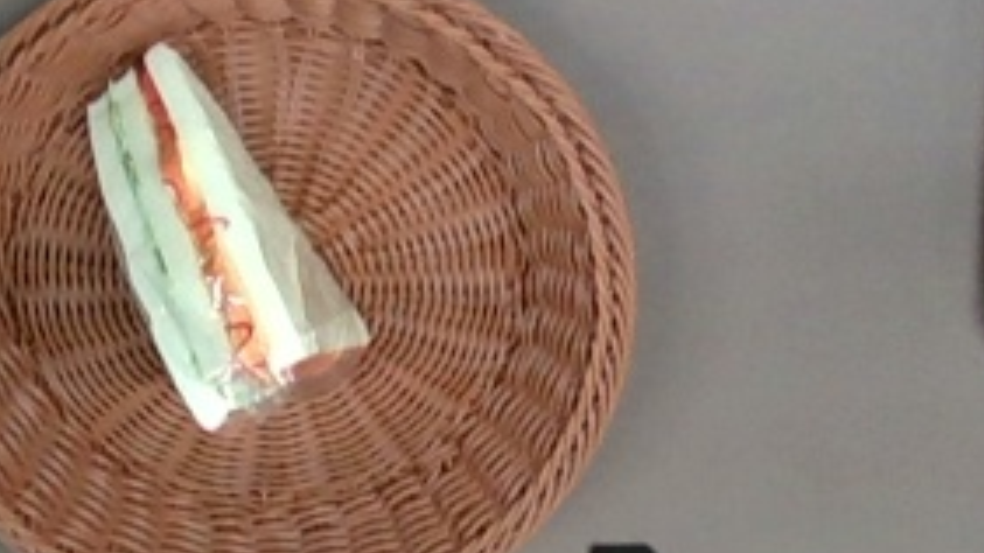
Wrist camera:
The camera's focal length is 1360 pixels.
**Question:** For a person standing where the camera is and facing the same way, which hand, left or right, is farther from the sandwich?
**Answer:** Right

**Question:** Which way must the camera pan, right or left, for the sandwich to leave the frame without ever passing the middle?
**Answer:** Right

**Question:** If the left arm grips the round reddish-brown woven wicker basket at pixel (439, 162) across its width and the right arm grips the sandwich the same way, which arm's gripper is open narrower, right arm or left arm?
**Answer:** Right arm

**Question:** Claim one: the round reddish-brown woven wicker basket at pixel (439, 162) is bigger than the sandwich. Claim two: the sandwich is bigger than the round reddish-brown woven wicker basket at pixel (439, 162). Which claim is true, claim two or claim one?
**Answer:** Claim one

